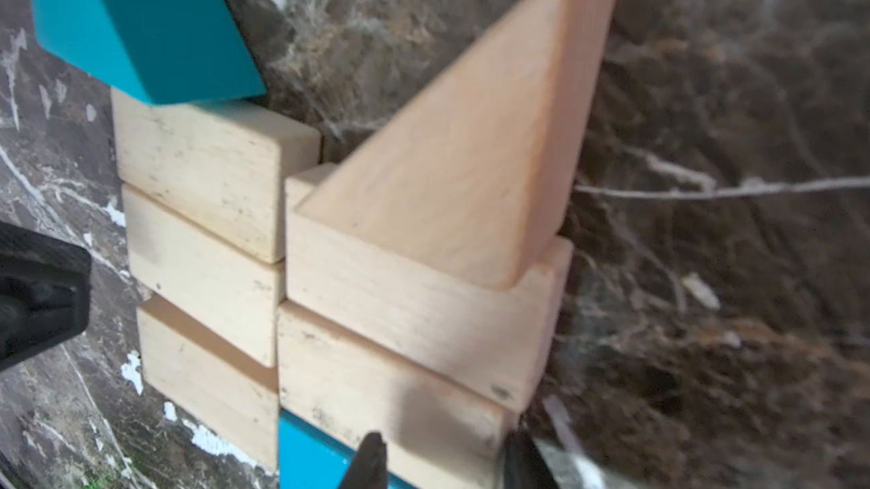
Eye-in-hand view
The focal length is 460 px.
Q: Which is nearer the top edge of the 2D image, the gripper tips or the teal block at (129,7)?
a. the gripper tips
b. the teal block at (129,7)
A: b
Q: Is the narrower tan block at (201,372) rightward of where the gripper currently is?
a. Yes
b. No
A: b
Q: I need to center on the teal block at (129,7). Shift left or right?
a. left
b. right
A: a
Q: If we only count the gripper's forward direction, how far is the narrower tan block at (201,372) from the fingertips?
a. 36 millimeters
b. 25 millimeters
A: a
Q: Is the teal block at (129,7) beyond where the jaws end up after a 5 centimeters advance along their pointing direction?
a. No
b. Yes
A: a
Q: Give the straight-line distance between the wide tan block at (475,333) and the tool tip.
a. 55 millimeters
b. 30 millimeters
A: b
